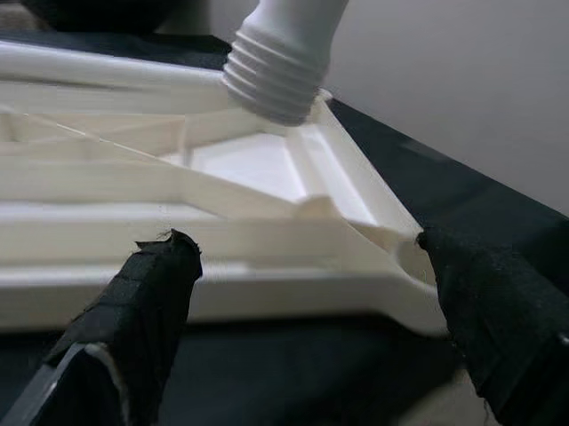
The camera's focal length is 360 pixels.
Operator: Which of point (501, 296) or point (58, 20) is the shorter distance from the camera?
Robot: Point (501, 296)
Operator: Estimate the distance between the camera and point (552, 315). I need it in cm.
Robot: Around 6.2 centimetres
Operator: Quick one: depth of point (516, 290)? I need it in cm.
Robot: Around 6.8 centimetres
Operator: Given point (210, 13) and point (166, 275), return the one closer to the camera.
Robot: Point (166, 275)
